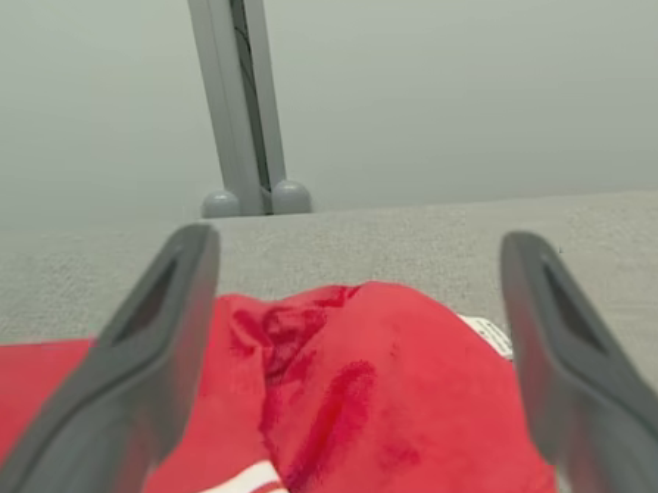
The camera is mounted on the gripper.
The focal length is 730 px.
(1) How far back from the lens is the point at (15, 492)? Answer in millimetres.
Solution: 68 millimeters.
(2) Estimate depth: the point at (111, 455). Answer in millimetres.
Solution: 73 millimeters.
(3) From where this photo was taken, how far away is the point at (118, 477)? Answer in millimetres.
Solution: 73 millimeters.
(4) Tell me the distance between the point at (118, 477) and the point at (230, 159). Answer in millimetres.
Solution: 668 millimeters.
(5) distance camera the point at (230, 159)
Answer in millimetres.
Solution: 727 millimeters.
